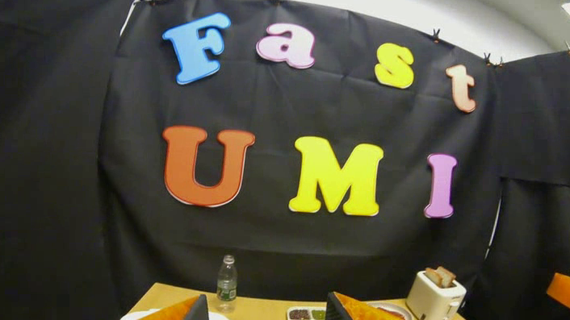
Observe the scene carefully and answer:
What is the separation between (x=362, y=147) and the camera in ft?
2.837

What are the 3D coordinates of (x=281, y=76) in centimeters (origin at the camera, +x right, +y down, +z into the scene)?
(-1.0, -33.5, 85.9)

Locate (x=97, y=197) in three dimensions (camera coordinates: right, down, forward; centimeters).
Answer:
(-62.9, 12.4, 68.9)

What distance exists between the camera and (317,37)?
2.905 feet

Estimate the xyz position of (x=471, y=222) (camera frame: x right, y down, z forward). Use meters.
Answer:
(0.808, 0.275, 0.868)

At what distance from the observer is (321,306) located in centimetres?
69.5

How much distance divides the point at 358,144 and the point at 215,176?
1.622 feet

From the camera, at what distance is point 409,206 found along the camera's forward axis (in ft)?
2.825

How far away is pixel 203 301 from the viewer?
0.408 feet

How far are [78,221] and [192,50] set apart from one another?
0.775m

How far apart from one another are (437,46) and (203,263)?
1.423 meters

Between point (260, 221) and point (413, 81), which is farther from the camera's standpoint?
point (413, 81)

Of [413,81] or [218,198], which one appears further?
[413,81]

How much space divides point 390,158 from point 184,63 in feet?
2.723

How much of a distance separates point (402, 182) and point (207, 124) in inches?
28.46

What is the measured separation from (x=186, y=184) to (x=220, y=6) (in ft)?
2.661

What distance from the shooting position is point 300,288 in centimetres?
79.8

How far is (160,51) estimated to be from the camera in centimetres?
79.4

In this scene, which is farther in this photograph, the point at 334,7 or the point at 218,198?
the point at 334,7

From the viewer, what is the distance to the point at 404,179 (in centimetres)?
87.2

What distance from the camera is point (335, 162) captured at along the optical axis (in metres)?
0.852
